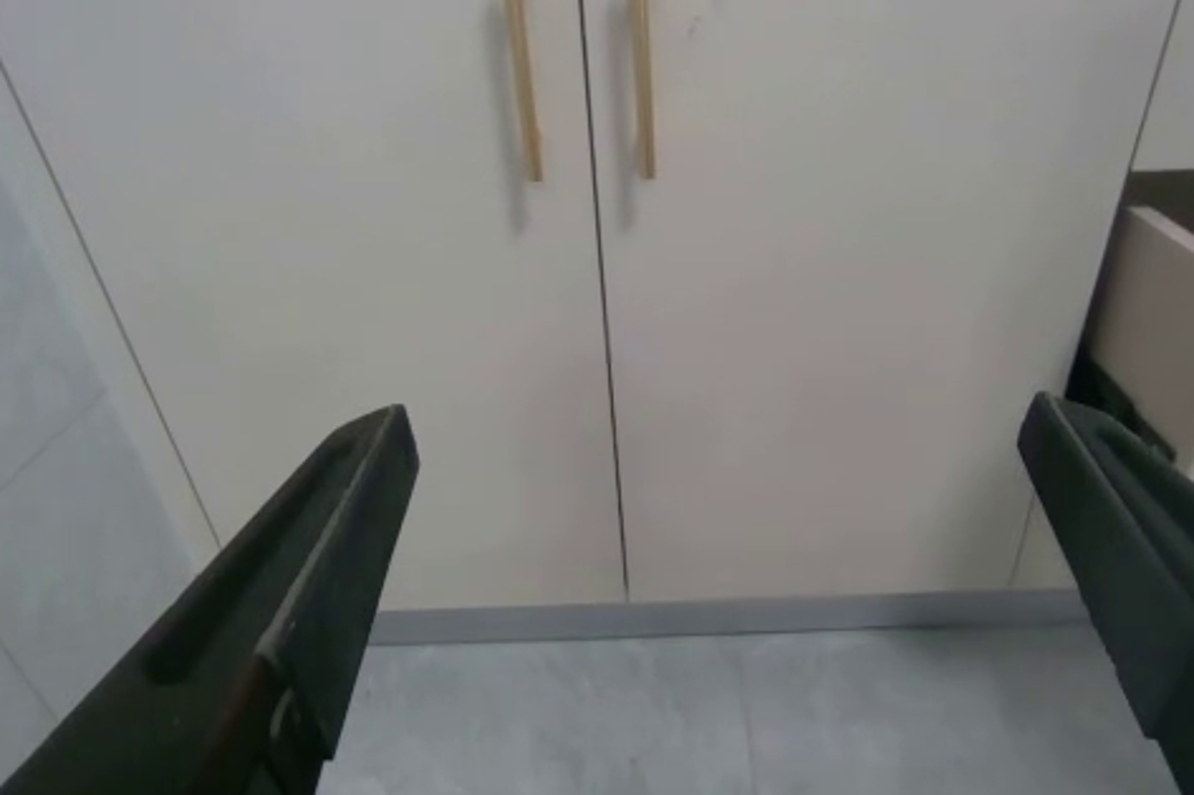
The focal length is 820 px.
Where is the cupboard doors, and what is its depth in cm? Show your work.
Location: (869, 278)
Edge pixels: (609, 299), (1084, 299)
Size in pixels = 1084 - 609 = 475 px
Physical size ≈ 40.4 cm
Distance = focal length · physical size / size in pixels = 820 · 40.4 / 475 = 69.7 cm
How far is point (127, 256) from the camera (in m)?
0.651
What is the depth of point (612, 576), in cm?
88.6
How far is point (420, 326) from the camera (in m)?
0.696
